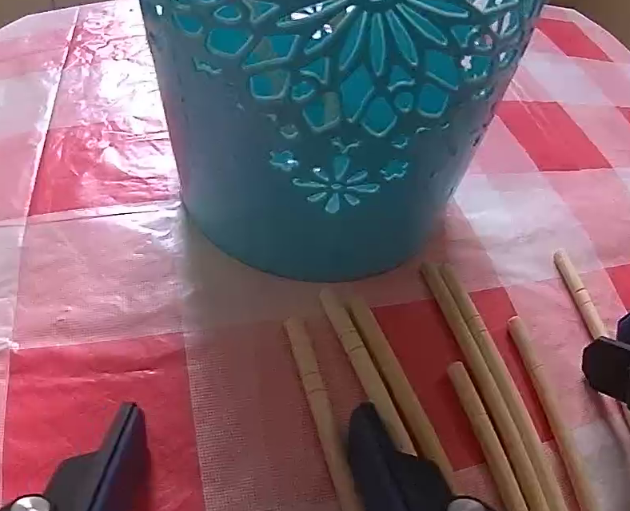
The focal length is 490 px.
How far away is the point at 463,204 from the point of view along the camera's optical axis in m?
0.192

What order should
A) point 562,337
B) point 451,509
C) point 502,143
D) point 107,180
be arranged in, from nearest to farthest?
point 451,509
point 562,337
point 107,180
point 502,143

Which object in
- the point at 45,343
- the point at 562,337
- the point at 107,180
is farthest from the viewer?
the point at 107,180

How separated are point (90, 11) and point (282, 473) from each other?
0.303 m

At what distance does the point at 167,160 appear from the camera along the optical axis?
18.8 centimetres

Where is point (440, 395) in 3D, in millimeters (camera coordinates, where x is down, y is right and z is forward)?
(40, 38, 138)

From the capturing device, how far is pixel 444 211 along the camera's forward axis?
18.7cm

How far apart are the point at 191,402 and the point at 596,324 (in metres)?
0.144

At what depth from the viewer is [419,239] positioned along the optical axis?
0.161 m

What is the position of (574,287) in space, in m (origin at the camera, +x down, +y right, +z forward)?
(0.010, 0.101, 0.171)

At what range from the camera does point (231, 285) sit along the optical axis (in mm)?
154

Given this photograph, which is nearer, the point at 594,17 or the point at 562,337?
the point at 562,337

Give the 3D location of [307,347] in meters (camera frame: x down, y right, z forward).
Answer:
(0.027, -0.002, 0.143)

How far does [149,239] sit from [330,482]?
0.323 ft

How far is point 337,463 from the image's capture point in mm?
121

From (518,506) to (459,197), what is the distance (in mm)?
120

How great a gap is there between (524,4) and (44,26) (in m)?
0.291

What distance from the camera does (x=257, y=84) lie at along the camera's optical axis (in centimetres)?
10.1

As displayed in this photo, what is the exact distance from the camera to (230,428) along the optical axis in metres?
0.124

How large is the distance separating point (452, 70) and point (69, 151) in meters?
0.159

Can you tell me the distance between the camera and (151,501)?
0.107 meters

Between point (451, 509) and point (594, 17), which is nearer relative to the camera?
point (451, 509)

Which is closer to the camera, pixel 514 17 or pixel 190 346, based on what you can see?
pixel 514 17
